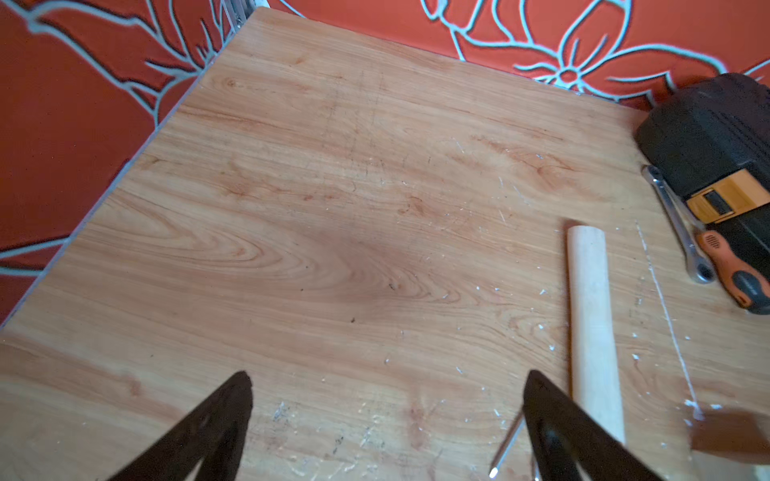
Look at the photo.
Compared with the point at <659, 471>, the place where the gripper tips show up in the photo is higher.
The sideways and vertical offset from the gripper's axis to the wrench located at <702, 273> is 32.9 cm right and 7.6 cm down.
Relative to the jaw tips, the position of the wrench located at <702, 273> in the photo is higher.
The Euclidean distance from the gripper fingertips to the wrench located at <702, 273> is 37.9 cm.
